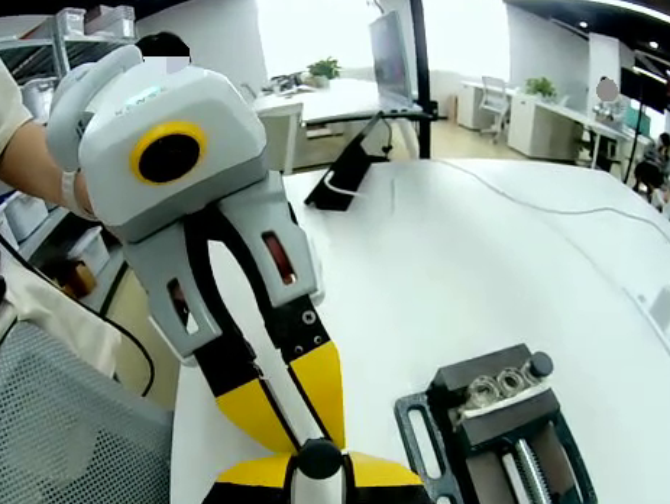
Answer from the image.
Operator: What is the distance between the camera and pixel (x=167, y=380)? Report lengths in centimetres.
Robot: Roughly 108.6 cm from the viewpoint.
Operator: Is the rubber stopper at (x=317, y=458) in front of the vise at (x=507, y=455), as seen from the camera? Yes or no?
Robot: yes
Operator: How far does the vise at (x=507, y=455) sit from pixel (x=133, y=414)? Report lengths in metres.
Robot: It comes to 0.295 m.
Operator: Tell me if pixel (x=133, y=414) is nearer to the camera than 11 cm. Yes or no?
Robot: no
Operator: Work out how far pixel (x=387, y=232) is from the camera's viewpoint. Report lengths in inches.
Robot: I'd estimate 16.2 in.
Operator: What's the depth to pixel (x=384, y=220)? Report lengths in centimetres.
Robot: Estimated at 43.9 cm.
